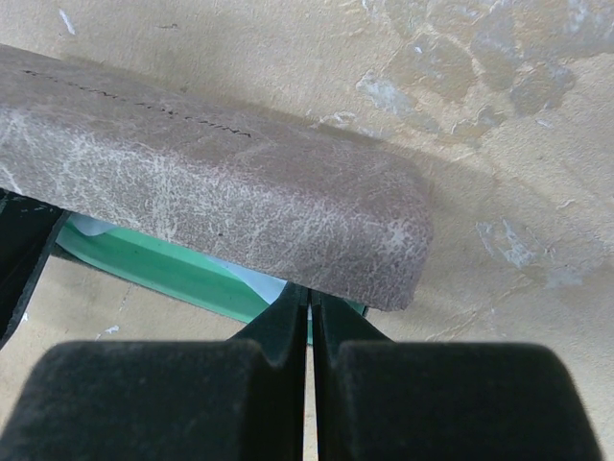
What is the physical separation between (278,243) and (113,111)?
0.051 metres

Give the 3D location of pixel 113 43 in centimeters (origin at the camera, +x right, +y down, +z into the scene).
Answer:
(-7.8, -7.5, 14.6)

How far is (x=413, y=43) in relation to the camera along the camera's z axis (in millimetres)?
127

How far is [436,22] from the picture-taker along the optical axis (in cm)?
12.4

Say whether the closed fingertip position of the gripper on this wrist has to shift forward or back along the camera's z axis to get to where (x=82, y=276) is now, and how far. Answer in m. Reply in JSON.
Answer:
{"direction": "forward", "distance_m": 0.037}

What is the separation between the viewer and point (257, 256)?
69 mm

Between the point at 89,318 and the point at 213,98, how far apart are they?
0.437 ft

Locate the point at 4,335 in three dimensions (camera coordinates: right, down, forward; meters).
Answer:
(-0.104, 0.033, 0.125)

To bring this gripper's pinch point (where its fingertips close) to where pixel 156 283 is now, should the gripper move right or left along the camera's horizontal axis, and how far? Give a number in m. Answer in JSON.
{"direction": "left", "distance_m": 0.067}

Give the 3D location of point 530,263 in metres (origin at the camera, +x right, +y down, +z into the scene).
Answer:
(0.083, 0.011, 0.144)

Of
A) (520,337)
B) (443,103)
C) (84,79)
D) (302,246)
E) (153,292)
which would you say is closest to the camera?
(302,246)

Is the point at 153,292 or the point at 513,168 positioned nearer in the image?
the point at 513,168

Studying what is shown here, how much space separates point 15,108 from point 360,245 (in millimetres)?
70

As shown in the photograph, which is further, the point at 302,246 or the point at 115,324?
the point at 115,324

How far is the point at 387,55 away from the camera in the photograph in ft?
0.426

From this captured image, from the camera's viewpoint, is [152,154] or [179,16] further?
[179,16]

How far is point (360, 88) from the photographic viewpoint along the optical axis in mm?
135

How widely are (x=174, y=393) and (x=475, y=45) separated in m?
0.137

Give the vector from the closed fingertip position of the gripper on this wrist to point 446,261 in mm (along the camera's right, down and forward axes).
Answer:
(54, -5, 0)

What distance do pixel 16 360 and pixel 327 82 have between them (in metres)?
0.233

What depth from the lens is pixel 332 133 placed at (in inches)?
5.59

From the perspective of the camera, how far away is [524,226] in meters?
0.140

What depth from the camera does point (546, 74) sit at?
0.123m

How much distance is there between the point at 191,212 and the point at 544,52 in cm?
12.4

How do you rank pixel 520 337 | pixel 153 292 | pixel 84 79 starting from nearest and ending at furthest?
1. pixel 84 79
2. pixel 520 337
3. pixel 153 292

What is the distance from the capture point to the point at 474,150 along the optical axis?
13.5cm

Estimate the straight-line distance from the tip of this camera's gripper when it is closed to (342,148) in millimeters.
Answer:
58
